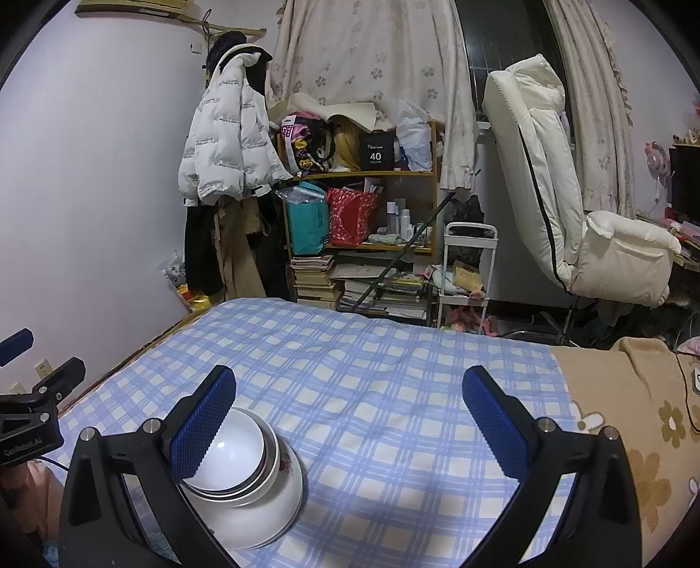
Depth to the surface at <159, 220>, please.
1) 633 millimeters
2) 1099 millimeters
2
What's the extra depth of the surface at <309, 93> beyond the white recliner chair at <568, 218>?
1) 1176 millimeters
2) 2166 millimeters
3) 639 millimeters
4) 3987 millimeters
3
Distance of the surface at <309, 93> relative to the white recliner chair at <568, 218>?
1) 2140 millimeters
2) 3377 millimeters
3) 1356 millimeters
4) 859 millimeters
3
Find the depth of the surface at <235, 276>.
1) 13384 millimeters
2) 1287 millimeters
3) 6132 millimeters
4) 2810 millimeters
2
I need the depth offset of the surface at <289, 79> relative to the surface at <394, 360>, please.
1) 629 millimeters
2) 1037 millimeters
1
